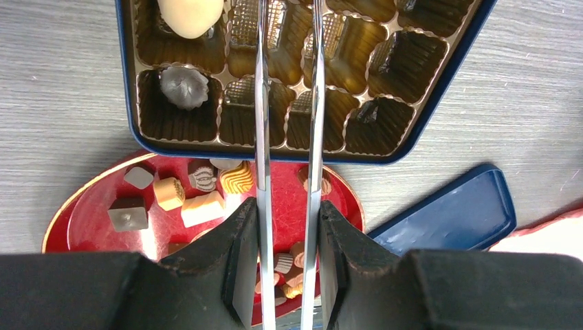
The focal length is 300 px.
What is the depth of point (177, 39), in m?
0.173
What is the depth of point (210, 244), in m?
0.086
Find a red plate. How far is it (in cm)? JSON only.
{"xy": [80, 232], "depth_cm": 26.3}
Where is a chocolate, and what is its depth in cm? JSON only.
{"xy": [126, 212], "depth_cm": 23.8}
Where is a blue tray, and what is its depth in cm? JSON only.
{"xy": [462, 219], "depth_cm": 39.3}
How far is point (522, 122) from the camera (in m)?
0.305
